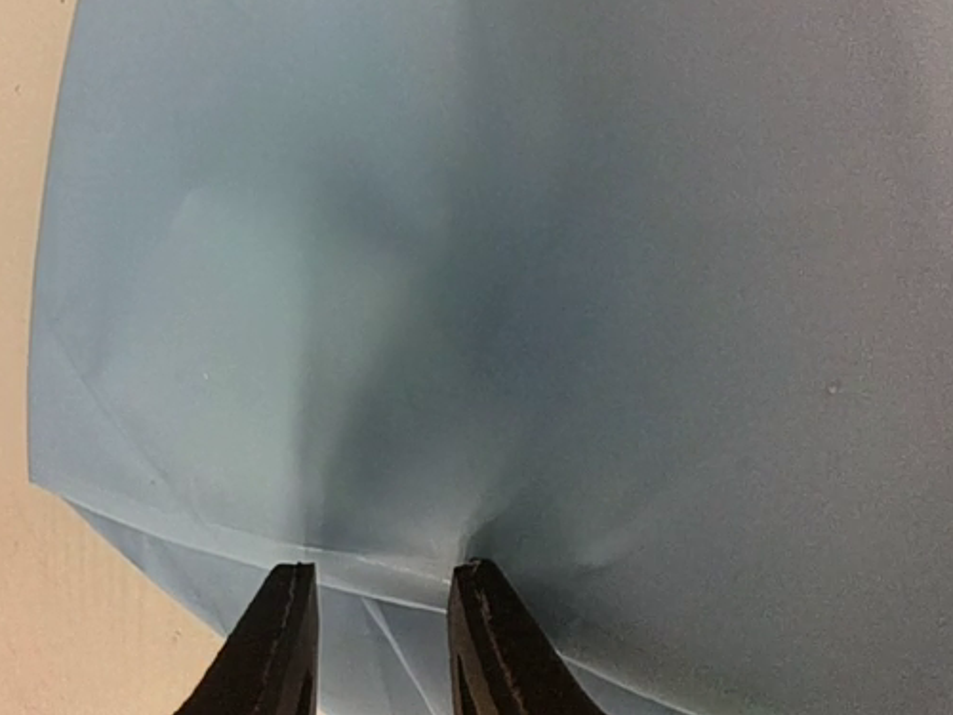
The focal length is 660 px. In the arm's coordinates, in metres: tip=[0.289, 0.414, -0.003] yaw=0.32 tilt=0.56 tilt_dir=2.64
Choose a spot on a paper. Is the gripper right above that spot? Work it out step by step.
Paper: at (547, 183)
Where the gripper would land: (395, 588)
Error right in the image: about 0.020 m
Error up in the image: about 0.062 m
Image right, in the arm's axes = (cos(yaw), sin(yaw)) = (cos(0.32), sin(0.32)) = (0.949, 0.315)
Image up, in the arm's axes = (-sin(yaw), cos(yaw)) = (-0.315, 0.949)
Move = error right * image right + error up * image up = 0.020 * (0.949, 0.315) + 0.062 * (-0.315, 0.949) = (-0.001, 0.065) m
Target = tip + move = (0.289, 0.414) + (-0.001, 0.065) = (0.288, 0.479) m
Length of the move = sqrt((-0.001)^2 + 0.065^2) = 0.065 m
Lined up (within 0.02 m)? 0.065 >= 0.02, so no
